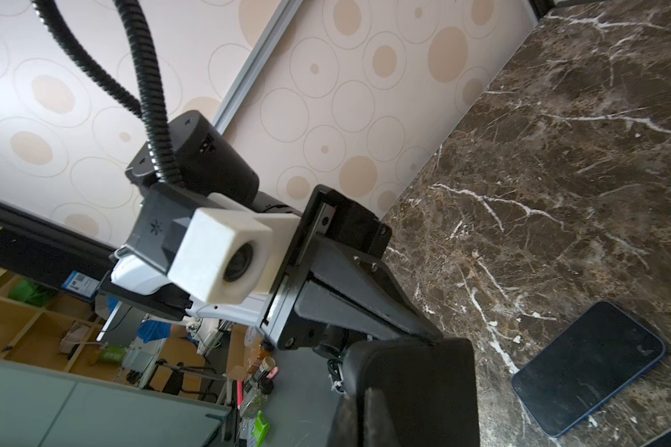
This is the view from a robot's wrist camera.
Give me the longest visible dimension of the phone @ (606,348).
14.7 centimeters
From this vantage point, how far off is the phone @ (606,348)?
31.3 centimeters
